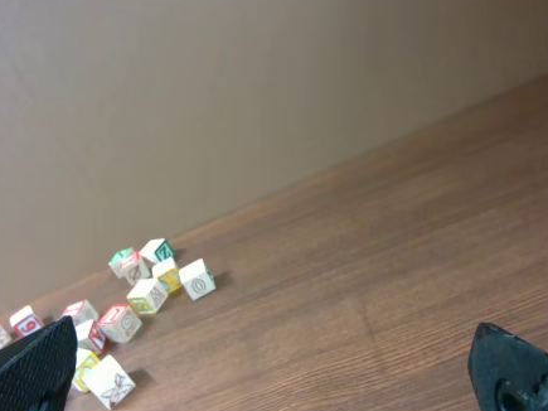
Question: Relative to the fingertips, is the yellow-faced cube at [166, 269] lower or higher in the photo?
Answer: higher

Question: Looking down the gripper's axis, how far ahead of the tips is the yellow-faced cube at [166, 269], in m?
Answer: approx. 0.341 metres

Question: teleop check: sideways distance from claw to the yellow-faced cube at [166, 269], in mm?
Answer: 132 millimetres left

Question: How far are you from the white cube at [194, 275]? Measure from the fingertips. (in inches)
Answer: approx. 15.1 inches

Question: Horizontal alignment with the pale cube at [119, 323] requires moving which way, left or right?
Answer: left

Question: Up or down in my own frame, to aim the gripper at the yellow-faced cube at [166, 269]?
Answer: down

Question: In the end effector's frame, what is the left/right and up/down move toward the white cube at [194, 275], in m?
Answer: 0.091 metres left, then 0.206 metres down

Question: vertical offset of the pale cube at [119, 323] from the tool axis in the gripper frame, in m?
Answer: 0.244 metres down

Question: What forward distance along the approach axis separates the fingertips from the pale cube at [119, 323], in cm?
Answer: approx. 27.2 centimetres

